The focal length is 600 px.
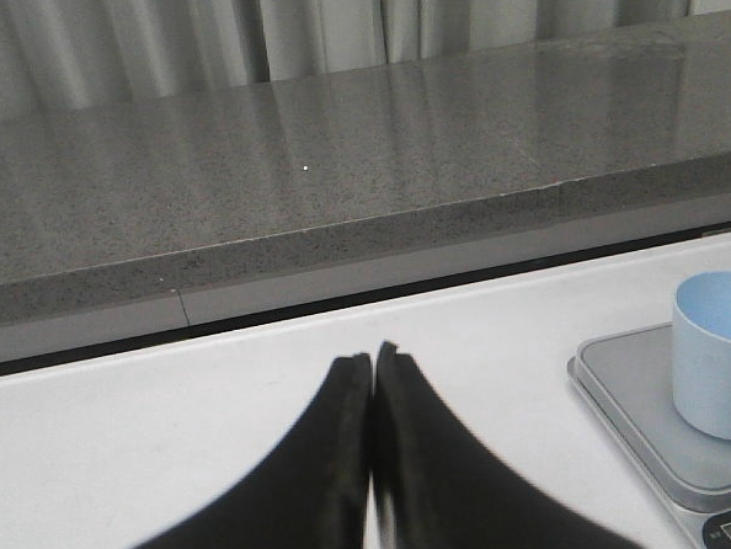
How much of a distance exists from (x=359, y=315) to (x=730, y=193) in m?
0.41

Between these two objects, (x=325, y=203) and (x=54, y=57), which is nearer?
(x=325, y=203)

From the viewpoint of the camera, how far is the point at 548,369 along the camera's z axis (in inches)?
19.38

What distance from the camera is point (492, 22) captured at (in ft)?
3.70

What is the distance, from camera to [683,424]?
1.259ft

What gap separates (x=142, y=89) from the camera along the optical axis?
1.06 m

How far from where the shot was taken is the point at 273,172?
676mm

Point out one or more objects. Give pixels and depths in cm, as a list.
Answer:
- scale (629, 404): 40.3 cm

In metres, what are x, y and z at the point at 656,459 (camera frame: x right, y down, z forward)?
(0.175, 0.111, 0.369)

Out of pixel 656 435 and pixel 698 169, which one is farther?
pixel 698 169

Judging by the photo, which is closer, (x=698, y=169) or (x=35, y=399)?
(x=35, y=399)

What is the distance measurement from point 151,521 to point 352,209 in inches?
11.96

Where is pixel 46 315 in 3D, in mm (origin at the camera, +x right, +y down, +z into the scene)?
(-285, 36, 547)

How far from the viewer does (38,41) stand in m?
0.98

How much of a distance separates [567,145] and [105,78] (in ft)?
2.60

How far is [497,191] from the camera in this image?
0.57 meters

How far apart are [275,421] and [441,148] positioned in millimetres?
366

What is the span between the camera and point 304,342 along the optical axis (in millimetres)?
559
